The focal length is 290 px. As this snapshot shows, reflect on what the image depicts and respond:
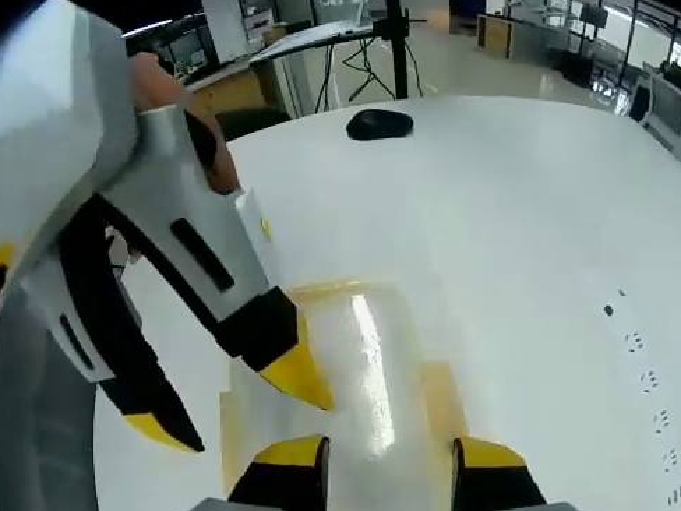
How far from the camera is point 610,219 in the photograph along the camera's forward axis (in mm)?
252

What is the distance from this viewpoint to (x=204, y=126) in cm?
8.0

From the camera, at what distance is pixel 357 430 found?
18.4cm

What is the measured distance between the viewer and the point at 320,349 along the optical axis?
0.759ft

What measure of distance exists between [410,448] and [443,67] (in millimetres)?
3535

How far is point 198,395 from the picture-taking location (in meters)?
0.226

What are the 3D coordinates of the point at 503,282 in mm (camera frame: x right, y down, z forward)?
(145, 22, 233)

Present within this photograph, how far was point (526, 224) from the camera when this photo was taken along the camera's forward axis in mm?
270

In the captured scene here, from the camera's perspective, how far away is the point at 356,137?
42.9 cm

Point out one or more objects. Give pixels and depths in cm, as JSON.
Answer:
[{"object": "container lid", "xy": [371, 372], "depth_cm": 21.0}, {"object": "white table", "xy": [564, 246], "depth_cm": 24.3}]

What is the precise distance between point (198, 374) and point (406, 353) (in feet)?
0.632

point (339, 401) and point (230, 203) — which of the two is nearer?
point (230, 203)

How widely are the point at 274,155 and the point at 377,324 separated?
0.342 metres

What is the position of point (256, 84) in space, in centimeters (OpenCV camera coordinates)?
(-48.3, -93.2, 135.7)

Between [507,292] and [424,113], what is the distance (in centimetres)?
37.3

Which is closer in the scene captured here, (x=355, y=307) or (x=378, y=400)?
(x=378, y=400)

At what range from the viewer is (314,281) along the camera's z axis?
0.274 metres
